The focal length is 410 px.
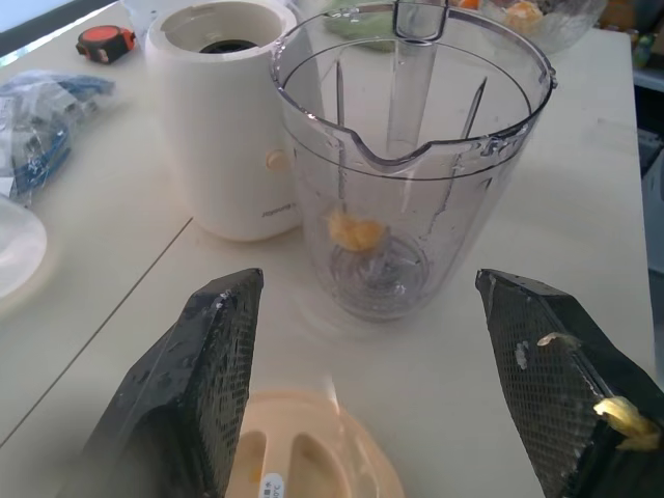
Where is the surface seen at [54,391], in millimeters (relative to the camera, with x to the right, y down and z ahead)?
(-185, 95, 270)

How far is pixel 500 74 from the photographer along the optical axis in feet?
0.684

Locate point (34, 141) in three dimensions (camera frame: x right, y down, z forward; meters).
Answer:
(-0.292, -0.107, 0.399)

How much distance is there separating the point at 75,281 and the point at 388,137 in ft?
0.879

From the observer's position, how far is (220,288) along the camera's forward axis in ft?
0.263

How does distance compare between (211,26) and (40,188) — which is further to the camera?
(40,188)

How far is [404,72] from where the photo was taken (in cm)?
24.6

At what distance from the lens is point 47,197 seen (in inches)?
14.83

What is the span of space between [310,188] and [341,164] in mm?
36

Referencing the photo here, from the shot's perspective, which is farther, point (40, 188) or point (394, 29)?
point (40, 188)

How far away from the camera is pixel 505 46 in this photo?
0.203 meters

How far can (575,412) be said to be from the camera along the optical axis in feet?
0.201

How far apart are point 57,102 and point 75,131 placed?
3.2 cm

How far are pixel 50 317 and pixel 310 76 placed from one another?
26.0cm

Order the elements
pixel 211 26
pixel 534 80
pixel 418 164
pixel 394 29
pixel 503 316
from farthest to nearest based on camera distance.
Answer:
pixel 211 26 > pixel 394 29 > pixel 534 80 > pixel 418 164 > pixel 503 316

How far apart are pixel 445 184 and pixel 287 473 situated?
0.168 m

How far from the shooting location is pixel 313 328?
0.301m

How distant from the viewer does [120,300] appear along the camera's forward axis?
12.34 inches

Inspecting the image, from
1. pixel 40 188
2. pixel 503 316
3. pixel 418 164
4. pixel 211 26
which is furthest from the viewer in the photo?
pixel 40 188

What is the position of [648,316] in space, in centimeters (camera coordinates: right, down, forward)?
(24.1, 5.1, 30.6)

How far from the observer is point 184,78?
0.247m

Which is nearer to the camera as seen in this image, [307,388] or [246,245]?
[307,388]

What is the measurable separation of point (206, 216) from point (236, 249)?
0.039 meters
